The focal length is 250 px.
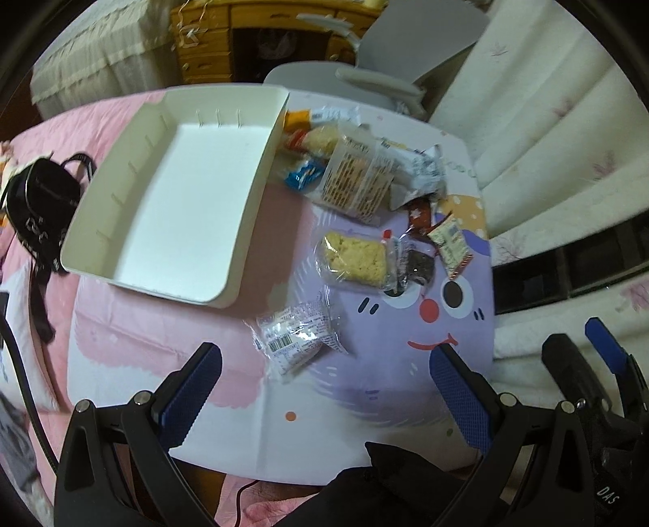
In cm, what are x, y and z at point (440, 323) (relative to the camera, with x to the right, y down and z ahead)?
(16.9, 7.0, 32.7)

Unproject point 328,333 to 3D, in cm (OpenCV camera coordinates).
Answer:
(0.6, 6.0, 25.6)

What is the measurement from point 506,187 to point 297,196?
0.360 meters

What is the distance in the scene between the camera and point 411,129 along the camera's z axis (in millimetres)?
427

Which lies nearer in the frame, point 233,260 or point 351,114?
point 233,260

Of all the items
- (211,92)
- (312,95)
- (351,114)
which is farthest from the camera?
(312,95)

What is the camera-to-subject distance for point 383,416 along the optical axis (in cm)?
28.1

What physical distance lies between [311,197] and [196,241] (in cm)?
16.7

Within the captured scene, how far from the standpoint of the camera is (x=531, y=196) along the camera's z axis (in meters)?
0.283

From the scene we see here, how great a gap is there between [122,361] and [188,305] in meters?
0.133

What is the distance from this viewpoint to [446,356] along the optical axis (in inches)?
3.83

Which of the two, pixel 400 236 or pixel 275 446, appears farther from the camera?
pixel 400 236

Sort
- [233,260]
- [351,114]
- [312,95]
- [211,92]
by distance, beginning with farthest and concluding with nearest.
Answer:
[312,95], [351,114], [211,92], [233,260]

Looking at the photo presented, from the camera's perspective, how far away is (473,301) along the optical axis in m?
0.347

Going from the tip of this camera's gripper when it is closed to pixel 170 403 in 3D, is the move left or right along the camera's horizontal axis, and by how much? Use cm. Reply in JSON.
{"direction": "left", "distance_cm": 5.2}

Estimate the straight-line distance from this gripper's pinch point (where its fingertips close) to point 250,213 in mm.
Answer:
177

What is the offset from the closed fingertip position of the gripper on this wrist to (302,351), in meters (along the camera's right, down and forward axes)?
(-0.021, 0.045, 0.122)

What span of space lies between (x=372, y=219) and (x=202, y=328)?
0.265 metres

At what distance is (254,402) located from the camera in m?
0.262

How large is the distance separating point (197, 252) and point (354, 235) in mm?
209

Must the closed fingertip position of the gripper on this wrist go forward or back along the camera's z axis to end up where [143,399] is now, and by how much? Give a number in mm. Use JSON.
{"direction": "back", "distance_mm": 68}

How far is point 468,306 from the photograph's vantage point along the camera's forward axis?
0.343 meters

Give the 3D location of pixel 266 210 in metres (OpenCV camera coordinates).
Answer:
(-0.077, -0.088, 0.325)

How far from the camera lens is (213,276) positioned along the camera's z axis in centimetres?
28.8

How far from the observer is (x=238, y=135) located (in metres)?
0.350

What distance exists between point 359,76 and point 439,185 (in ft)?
1.089

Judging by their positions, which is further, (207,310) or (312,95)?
(312,95)
